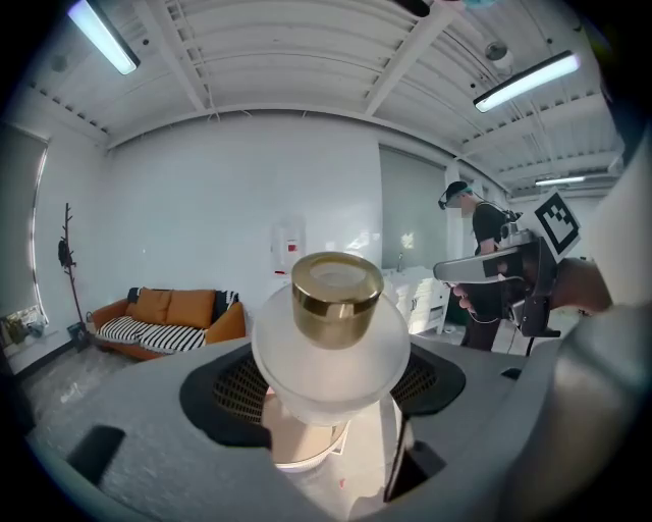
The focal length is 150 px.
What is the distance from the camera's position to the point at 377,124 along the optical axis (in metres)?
1.674

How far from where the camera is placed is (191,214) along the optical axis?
130.9 centimetres

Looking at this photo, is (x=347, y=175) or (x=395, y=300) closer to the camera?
(x=395, y=300)

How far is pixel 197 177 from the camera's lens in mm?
1277

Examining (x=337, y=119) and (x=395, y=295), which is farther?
(x=337, y=119)

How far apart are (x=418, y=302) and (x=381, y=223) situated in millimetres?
1017

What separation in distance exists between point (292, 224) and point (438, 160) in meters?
2.651

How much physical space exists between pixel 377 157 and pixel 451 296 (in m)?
2.218

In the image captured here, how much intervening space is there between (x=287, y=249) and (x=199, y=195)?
1.185m

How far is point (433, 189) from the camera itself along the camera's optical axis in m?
2.044

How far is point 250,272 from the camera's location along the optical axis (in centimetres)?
152.3

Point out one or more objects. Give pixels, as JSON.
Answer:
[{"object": "gold lid", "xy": [335, 295]}]

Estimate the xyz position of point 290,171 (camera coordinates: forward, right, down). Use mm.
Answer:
(1516, -379, -947)

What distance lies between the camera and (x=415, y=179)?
1.938 meters

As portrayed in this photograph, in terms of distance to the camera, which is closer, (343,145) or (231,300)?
(231,300)

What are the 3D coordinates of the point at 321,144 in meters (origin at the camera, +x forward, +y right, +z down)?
(1.554, -0.052, -1.342)

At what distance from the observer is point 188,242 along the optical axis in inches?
52.39

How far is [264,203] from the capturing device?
148.9cm
